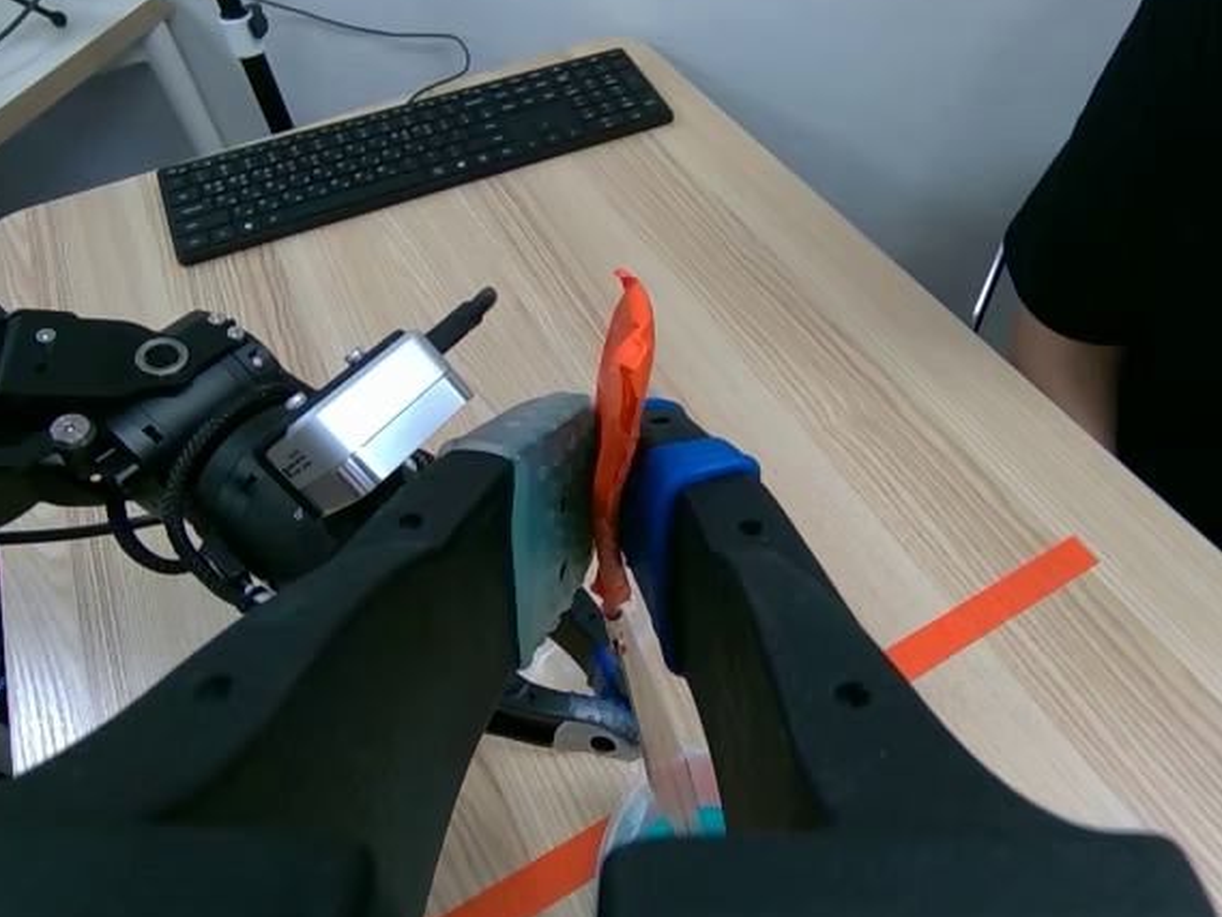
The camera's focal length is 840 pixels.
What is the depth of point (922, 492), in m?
0.502
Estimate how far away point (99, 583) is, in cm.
47.0
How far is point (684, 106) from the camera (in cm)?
77.0
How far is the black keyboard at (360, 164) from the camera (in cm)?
70.3
